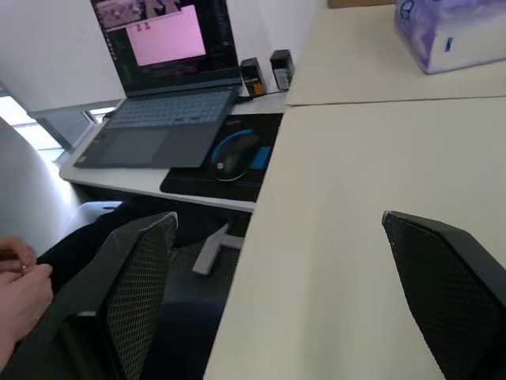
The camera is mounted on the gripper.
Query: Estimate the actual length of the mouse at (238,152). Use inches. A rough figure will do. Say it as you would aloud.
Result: four inches
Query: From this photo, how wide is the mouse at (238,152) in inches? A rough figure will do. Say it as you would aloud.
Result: two inches
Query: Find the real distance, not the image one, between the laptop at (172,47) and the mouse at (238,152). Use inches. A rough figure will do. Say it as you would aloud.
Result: fourteen inches
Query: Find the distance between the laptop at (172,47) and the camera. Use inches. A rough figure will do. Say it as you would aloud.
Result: twenty-seven inches
